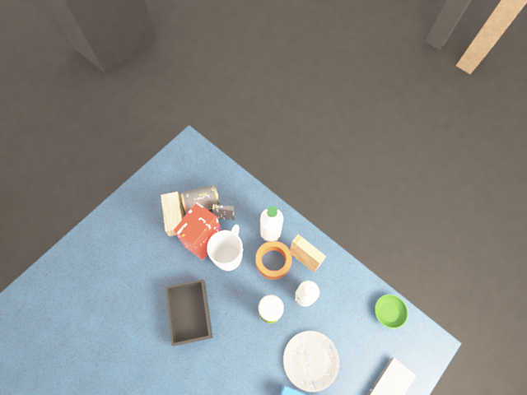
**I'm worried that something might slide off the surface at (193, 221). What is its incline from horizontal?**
0°

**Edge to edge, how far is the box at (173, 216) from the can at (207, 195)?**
1 centimeter

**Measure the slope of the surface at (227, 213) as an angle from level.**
89°

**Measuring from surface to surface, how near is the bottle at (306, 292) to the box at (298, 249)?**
5 centimeters

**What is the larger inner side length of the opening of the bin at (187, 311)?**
15 centimeters

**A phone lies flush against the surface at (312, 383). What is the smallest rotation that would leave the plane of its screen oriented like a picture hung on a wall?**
70°

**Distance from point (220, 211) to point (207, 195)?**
7 centimeters

